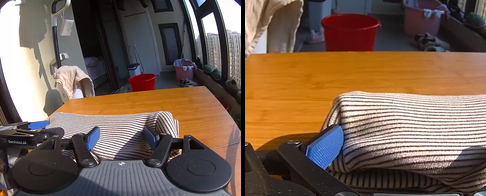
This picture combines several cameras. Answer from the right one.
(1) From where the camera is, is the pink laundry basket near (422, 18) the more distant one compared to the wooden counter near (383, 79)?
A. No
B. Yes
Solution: B
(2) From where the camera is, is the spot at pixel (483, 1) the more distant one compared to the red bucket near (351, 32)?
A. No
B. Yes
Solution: B
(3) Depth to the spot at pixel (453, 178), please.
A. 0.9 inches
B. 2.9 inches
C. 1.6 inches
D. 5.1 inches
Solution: D
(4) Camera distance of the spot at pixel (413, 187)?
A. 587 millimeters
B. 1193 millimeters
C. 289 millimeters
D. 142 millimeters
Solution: D
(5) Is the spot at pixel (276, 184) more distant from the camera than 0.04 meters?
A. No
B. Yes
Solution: B
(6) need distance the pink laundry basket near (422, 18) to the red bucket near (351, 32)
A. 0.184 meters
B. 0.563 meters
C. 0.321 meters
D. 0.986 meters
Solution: D
